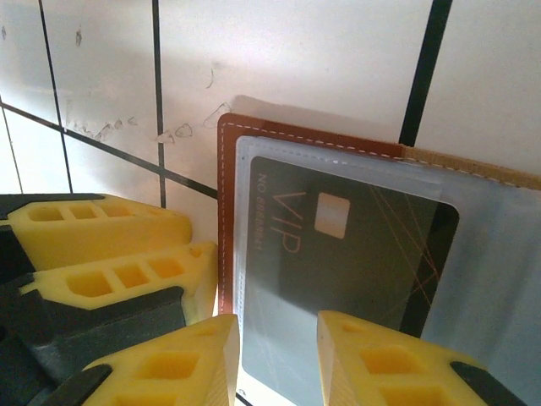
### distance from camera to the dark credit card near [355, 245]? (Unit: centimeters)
8.4 cm

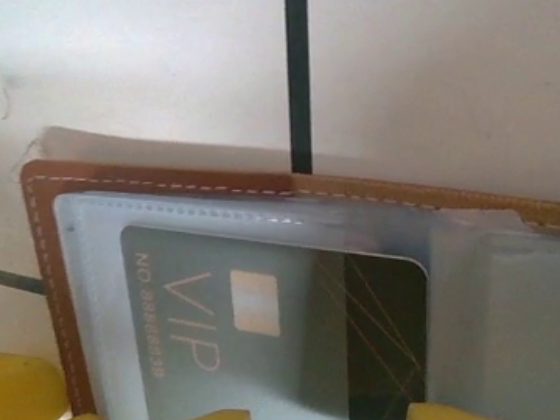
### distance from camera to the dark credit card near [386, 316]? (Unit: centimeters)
9.1 cm

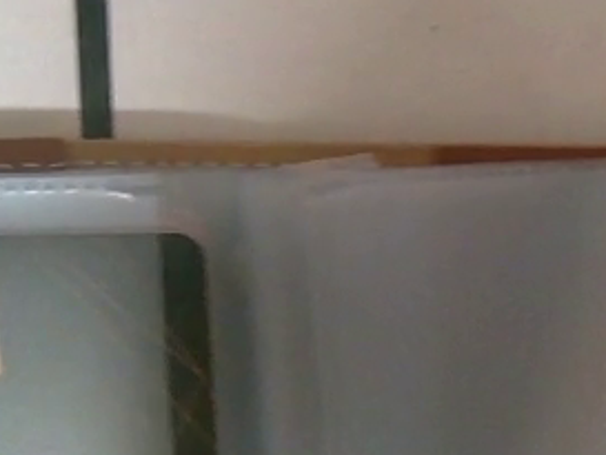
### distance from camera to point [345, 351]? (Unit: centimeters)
9.3 cm

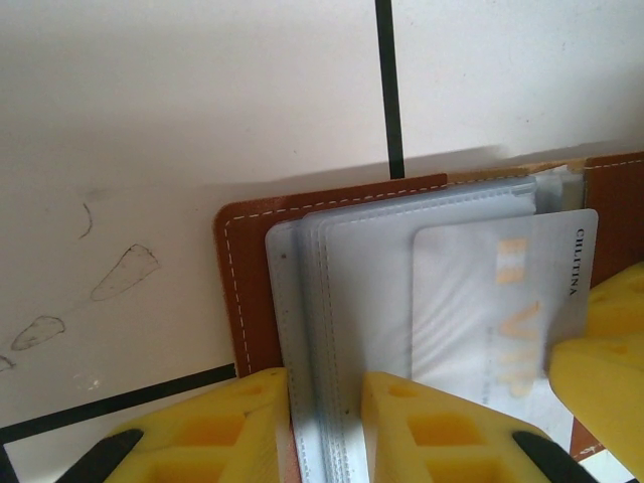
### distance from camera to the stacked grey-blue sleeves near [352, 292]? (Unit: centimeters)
8.6 cm

